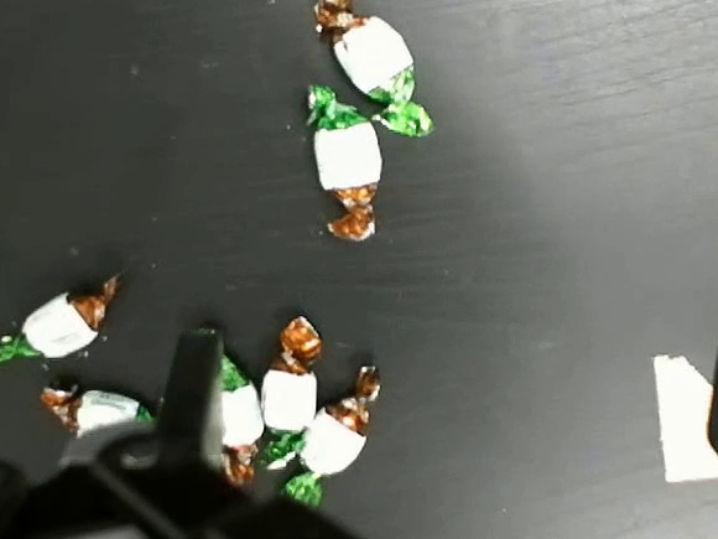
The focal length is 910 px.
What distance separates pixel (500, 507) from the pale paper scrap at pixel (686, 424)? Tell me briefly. 75 millimeters or so.
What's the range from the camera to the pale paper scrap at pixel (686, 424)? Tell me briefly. Roughly 348 millimeters from the viewpoint.
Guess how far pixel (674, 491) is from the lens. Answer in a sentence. The depth is 353 millimeters.
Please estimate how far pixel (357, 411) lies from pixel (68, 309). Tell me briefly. Just about 114 millimeters.
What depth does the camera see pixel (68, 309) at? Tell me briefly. About 326 millimeters.
